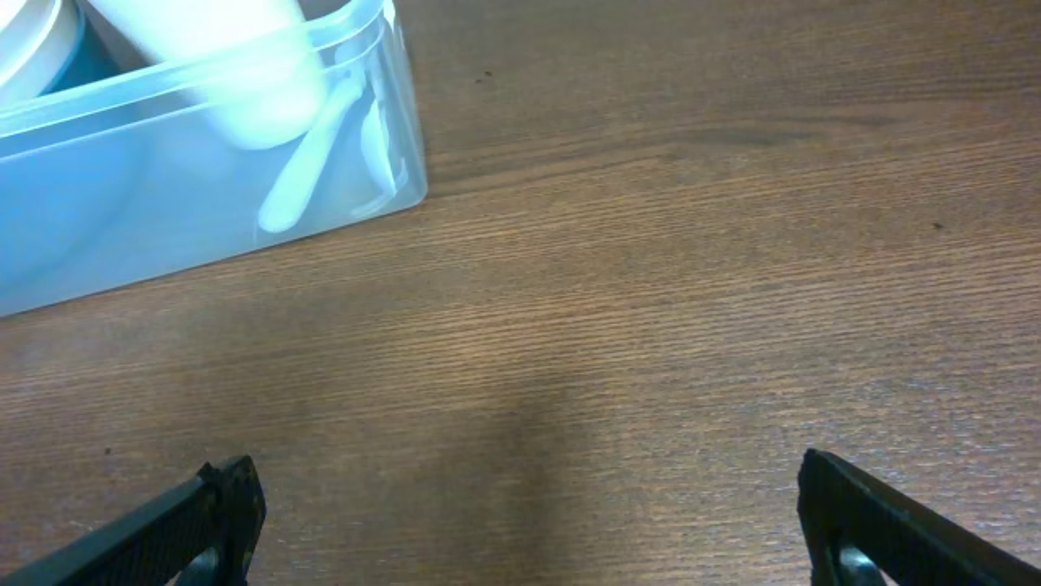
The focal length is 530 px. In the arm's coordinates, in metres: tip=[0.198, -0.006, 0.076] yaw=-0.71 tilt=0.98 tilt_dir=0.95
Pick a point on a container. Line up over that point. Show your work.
Container: pixel (142, 196)
Going straight down, the gripper lands at: (551, 540)
Error right in the image: about -0.149 m
Error up in the image: about 0.113 m
Image right, in the arm's axes = (cos(yaw), sin(yaw)) = (cos(-0.71), sin(-0.71)) = (0.758, -0.652)
Image up, in the arm's axes = (-sin(yaw), cos(yaw)) = (0.652, 0.758)
Move = error right * image right + error up * image up = -0.149 * (0.758, -0.652) + 0.113 * (0.652, 0.758) = (-0.039, 0.183) m
Target = tip + move = (0.198, -0.006) + (-0.039, 0.183) = (0.159, 0.177) m
Length of the move = sqrt((-0.039)^2 + 0.183^2) = 0.187 m
Lined up to begin with (within 0.02 m)? 0.187 >= 0.02, so no
